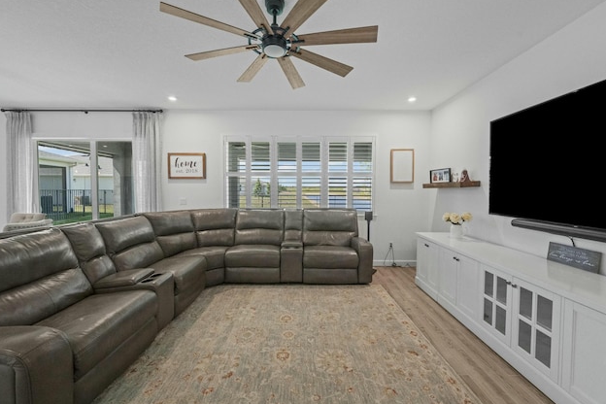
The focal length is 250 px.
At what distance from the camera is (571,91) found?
6.55 ft

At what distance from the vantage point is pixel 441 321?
2.68m

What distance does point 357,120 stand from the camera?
15.3ft

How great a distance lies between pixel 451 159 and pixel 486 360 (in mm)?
2824

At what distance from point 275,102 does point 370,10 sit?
7.93 ft

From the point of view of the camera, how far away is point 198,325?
255cm

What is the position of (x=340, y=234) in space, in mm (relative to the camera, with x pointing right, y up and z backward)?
(615, -535, -4191)

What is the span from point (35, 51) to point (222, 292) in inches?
133

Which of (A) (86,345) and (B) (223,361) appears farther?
(B) (223,361)

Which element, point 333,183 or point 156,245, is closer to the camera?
point 156,245

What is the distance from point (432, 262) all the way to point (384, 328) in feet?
4.00

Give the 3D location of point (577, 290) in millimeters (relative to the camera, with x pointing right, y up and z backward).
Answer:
(1669, -541, -1555)

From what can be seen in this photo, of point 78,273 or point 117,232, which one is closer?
point 78,273

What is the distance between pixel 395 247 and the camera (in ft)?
15.4

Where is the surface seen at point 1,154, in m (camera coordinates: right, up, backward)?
(-5.35, 0.84, -4.49)

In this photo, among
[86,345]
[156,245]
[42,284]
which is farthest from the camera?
[156,245]

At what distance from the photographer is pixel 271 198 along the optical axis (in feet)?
15.6

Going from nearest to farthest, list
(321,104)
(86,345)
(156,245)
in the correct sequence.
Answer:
(86,345) < (156,245) < (321,104)

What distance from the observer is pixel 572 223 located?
1.96 meters

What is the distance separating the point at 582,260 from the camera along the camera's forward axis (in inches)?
77.1

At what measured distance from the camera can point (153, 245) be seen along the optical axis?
3250 millimetres

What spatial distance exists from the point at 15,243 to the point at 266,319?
82.8 inches

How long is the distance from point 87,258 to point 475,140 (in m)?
4.58
